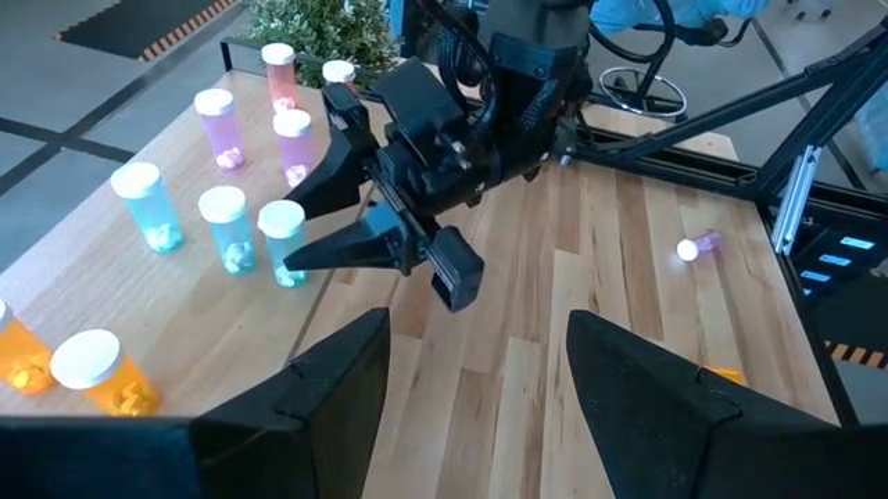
To hide the white cap at pixel (88, 358), which half of the photo should you cover, the left or right? -> Left.
If you push the white cap at pixel (88, 358) sideways from its right side, as seen from the camera, does it move away from the gripper or toward the gripper? -> Away from the gripper.
Would shifting the orange bottle at pixel (25, 354) to the left, in the camera's view, reduce its clearance from the pink bottle at pixel (214, 101)? -> No.
Which would a tape measure from the camera show a bigger reading for, the pink bottle at pixel (214, 101) or the orange bottle at pixel (25, 354)? -> The pink bottle.
Which would a tape measure from the camera show a smaller reading for, the orange bottle at pixel (25, 354) or the pink bottle at pixel (214, 101)? -> The orange bottle.
On a mirror-reversed display of this view, which side of the pink bottle at pixel (214, 101) would the orange bottle at pixel (25, 354) show up on, left or right? -> Right.
